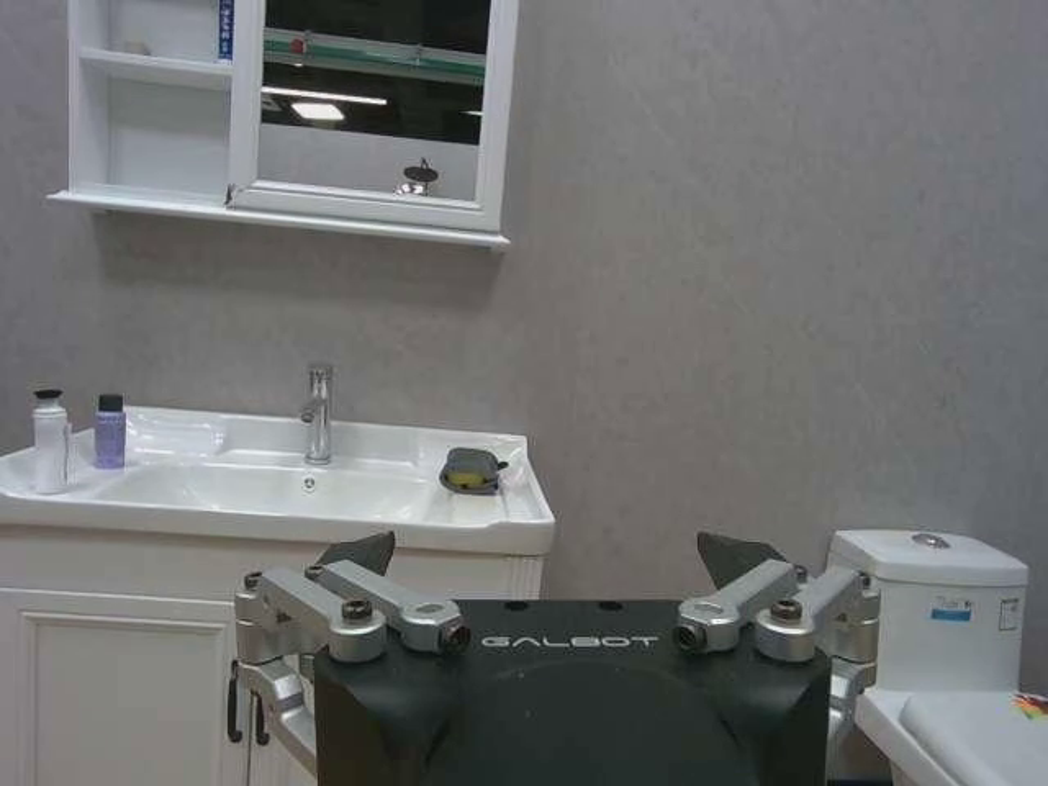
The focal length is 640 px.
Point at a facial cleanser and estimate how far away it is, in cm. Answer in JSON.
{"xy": [49, 444], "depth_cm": 89.9}
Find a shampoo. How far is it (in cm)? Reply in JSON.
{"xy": [108, 429], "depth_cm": 104.6}
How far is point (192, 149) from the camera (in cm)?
120.2
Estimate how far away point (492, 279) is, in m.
1.273
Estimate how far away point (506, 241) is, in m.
1.158
